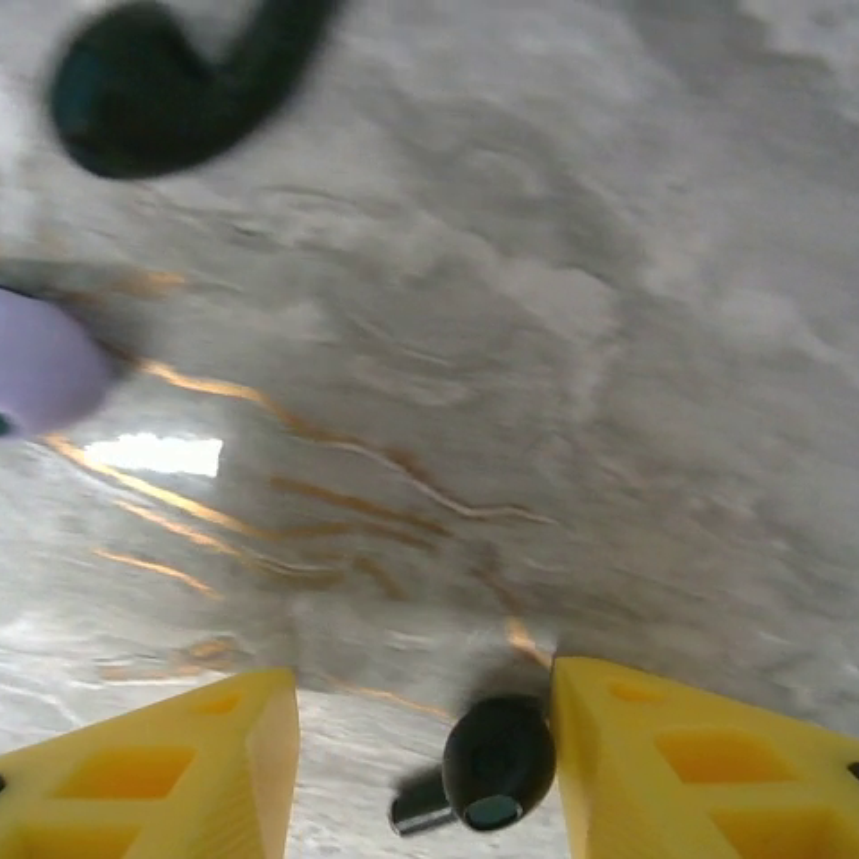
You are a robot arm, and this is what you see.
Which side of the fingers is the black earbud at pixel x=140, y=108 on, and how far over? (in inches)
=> For the black earbud at pixel x=140, y=108: 0.9 in left.
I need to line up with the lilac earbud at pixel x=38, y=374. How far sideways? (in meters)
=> About 0.039 m left.
